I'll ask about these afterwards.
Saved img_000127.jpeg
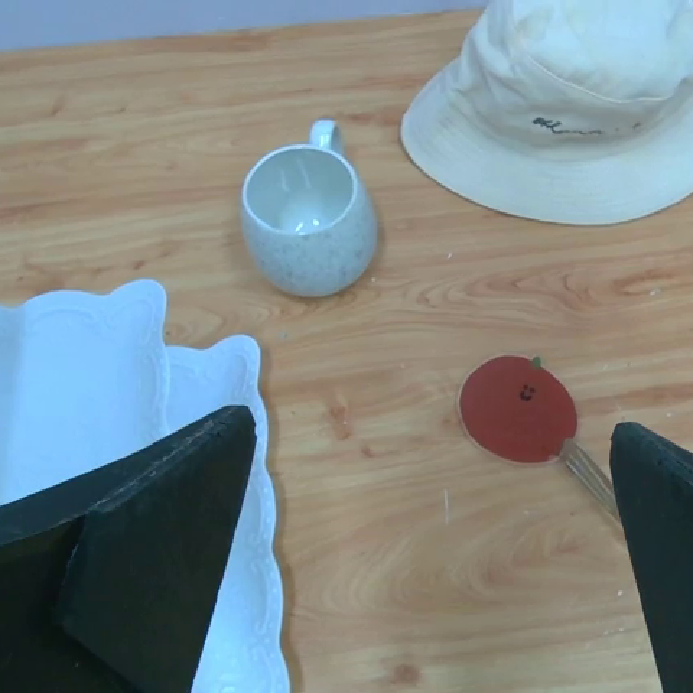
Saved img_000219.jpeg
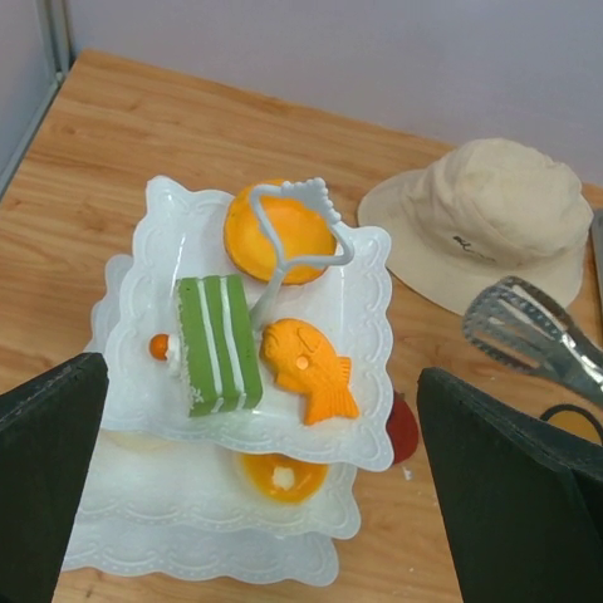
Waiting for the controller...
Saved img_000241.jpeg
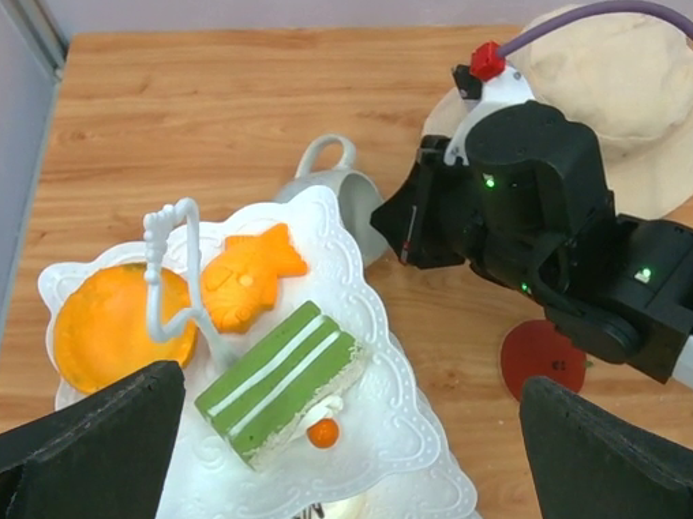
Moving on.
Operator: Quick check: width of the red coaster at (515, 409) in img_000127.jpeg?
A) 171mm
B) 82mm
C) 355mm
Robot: B
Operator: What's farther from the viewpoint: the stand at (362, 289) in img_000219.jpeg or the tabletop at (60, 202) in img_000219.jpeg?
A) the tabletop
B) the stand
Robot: A
